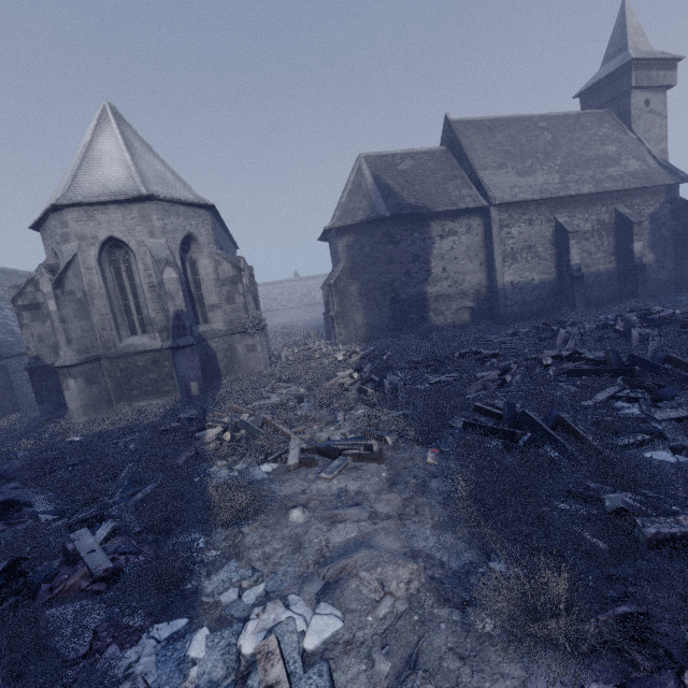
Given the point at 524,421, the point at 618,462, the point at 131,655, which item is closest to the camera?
the point at 131,655

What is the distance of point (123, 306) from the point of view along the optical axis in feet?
41.6

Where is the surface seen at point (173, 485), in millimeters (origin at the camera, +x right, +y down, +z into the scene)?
(-2980, 2472, 6016)

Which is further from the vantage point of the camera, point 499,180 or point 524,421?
point 499,180

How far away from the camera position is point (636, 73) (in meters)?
22.6

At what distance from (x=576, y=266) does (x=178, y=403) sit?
70.8ft

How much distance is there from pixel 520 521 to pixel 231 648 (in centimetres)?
315

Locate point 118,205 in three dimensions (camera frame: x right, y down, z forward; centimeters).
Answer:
(-782, -479, 1194)

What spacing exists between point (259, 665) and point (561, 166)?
27.1 meters

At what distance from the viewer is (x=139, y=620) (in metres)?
3.61

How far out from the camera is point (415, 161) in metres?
21.6

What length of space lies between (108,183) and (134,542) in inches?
486

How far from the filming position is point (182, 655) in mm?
3139

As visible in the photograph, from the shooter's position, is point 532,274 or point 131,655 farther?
point 532,274

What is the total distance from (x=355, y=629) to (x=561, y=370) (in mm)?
8344

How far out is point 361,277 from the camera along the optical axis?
2038 cm

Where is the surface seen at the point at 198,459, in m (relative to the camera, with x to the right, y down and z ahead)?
(-2.90, 2.30, 6.86)

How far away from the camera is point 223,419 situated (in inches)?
362

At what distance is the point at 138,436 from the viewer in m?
9.05

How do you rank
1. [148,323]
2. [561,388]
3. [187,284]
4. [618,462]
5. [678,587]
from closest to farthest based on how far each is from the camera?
[678,587], [618,462], [561,388], [148,323], [187,284]

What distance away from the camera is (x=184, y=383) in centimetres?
1188

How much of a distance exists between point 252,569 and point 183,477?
122 inches

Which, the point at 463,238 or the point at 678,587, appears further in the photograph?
the point at 463,238
